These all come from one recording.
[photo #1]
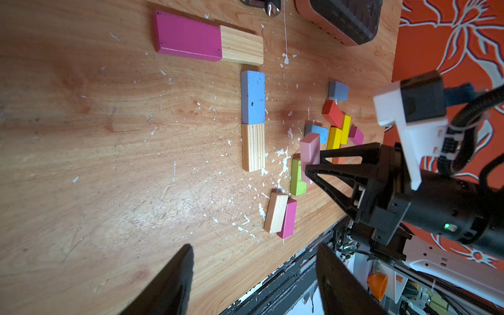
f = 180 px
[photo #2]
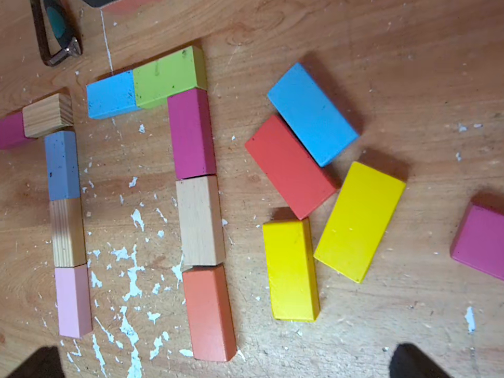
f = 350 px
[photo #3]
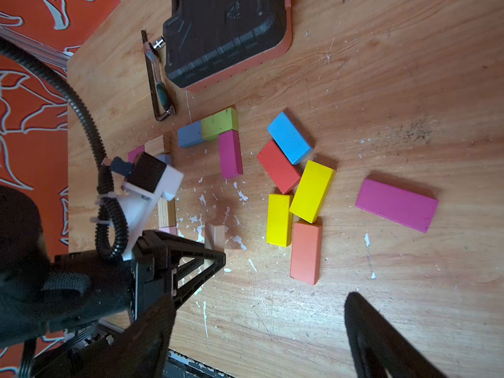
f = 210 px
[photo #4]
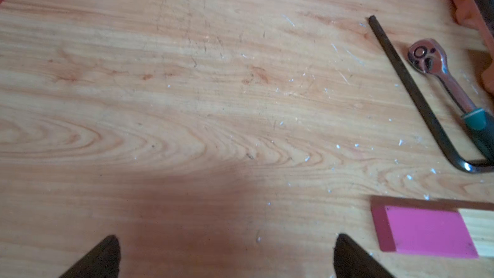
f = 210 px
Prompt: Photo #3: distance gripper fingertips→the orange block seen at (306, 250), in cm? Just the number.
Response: 15.4

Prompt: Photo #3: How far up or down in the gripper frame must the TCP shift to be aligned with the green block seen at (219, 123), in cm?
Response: up: 2.3

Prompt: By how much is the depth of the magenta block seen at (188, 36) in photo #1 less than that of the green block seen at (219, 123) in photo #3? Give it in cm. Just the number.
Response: 15.2

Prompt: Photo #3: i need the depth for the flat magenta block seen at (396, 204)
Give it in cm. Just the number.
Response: 19.5

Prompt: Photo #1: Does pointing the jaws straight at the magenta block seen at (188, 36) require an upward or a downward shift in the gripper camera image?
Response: up

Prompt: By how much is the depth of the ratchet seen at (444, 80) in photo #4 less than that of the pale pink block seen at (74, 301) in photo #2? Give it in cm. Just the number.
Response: 9.9

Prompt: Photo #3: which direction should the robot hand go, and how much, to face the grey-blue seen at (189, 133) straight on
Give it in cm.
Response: left: 11.8, then up: 0.3

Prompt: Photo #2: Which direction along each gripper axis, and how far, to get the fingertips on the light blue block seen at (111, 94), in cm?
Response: left: 10.3, then up: 0.4, then forward: 23.2

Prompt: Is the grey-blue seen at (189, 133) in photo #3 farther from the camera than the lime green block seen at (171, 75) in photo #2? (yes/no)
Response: Yes.

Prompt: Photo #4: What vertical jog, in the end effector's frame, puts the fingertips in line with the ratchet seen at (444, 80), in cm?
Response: up: 2.6

